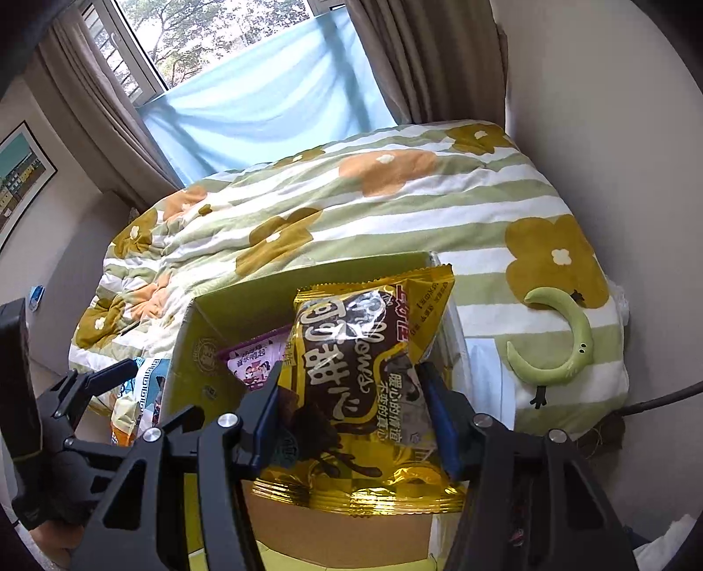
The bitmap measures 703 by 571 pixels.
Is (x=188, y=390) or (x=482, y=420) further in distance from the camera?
(x=188, y=390)

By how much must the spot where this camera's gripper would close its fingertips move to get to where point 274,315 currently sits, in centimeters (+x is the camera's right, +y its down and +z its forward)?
(-7.2, -2.1, 11.3)

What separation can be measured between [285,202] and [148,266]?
26.91 inches

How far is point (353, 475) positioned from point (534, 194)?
0.685 meters

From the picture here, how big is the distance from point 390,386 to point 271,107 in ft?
4.340

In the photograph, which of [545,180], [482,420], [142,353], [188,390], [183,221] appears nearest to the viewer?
[482,420]

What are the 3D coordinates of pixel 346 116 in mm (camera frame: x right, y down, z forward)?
(-24, -837, 1038)

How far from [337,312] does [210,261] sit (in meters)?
0.802

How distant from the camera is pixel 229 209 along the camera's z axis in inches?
33.09

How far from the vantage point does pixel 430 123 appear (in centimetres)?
82.6

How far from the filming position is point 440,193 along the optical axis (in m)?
0.605

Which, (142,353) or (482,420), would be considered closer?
(482,420)

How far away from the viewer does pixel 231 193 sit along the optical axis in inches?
34.99

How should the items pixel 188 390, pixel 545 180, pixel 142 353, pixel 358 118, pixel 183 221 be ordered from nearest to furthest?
pixel 188 390, pixel 545 180, pixel 142 353, pixel 183 221, pixel 358 118

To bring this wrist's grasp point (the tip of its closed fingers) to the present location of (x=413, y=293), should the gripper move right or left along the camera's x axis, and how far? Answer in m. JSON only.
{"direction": "right", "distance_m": 0.028}

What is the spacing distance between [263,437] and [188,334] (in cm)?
19.5

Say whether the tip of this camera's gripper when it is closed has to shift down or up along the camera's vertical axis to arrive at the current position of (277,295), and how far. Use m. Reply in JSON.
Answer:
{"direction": "up", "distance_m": 0.039}

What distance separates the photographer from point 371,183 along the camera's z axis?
2.234 feet

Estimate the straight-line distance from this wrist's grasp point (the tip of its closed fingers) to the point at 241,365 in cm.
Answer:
13.8

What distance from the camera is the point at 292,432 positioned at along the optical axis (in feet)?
0.299

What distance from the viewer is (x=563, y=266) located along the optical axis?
0.401m

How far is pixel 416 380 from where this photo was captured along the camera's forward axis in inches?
3.76

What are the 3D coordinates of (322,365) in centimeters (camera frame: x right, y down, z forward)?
(-1.1, 2.5, 9.8)

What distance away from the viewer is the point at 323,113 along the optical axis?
102.0 centimetres

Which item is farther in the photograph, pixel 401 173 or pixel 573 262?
pixel 401 173

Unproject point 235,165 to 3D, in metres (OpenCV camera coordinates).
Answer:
(-0.606, -0.697, 1.195)
